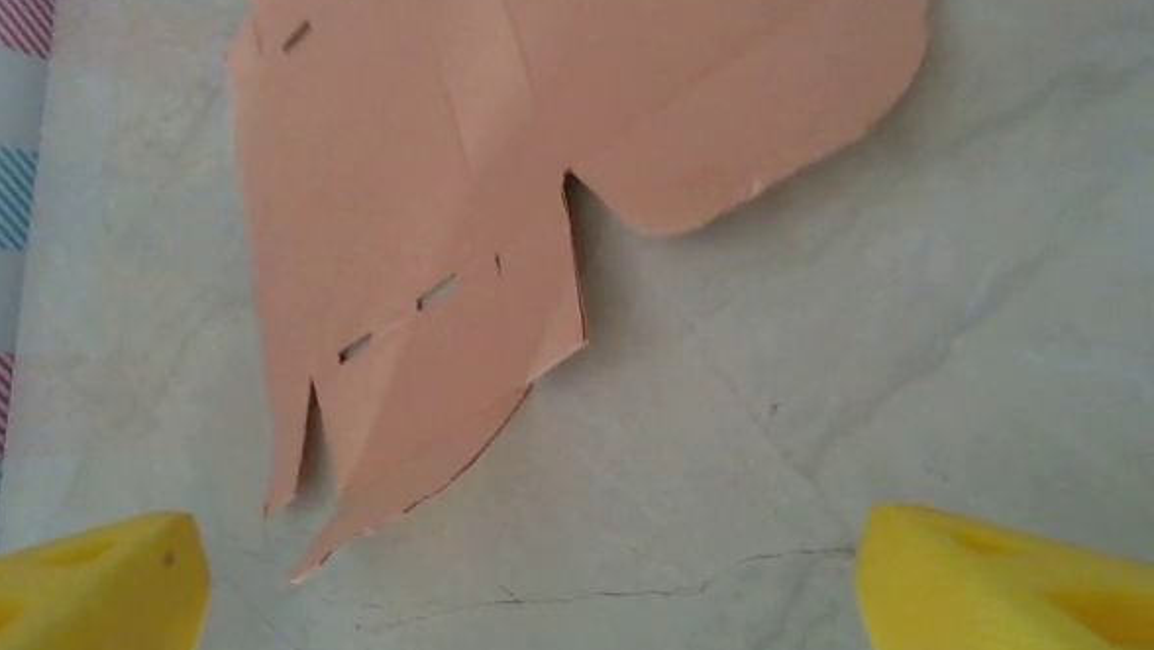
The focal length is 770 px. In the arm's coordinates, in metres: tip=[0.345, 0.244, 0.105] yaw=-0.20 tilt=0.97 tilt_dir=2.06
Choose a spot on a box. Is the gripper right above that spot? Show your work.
Box: pixel (546, 42)
Spot straight below the gripper: (831, 503)
Gap right in the image ≈ -0.071 m
Gap up in the image ≈ 0.129 m
Image right, in the arm's axes = (cos(yaw), sin(yaw)) = (cos(-0.20), sin(-0.20)) = (0.980, -0.199)
Image up, in the arm's axes = (-sin(yaw), cos(yaw)) = (0.199, 0.980)
Move = gap right · image right + gap up · image up = -0.071 · (0.980, -0.199) + 0.129 · (0.199, 0.980) = (-0.044, 0.141) m
Target = tip + move = (0.345, 0.244) + (-0.044, 0.141) = (0.301, 0.385) m
Distance to move = √((-0.044)² + 0.141²) = 0.148 m
Lined up (within 0.02 m)? 0.148 ≥ 0.02, so no
